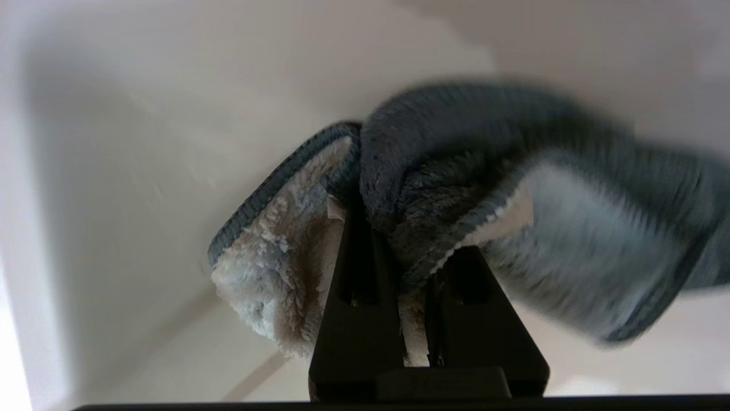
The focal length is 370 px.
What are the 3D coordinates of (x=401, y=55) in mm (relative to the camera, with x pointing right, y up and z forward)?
(13, 58, 138)

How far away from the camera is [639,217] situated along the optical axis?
13.9 cm

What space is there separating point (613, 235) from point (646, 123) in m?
0.04

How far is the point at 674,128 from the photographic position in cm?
13.2

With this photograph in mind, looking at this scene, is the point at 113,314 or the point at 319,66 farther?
the point at 113,314

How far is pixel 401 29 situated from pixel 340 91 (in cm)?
3.1

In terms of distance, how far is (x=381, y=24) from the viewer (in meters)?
0.14

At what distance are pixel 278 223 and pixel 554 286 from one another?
0.360ft

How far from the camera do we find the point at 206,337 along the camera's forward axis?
0.570ft

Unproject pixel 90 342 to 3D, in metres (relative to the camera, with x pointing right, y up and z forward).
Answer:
(-0.145, -0.069, 0.193)

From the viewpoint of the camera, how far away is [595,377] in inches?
6.31

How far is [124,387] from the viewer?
0.621 feet

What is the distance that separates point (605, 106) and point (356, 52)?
0.09 m

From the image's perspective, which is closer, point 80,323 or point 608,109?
point 608,109

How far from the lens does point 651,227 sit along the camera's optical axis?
0.14 m

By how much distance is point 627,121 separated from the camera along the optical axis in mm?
136
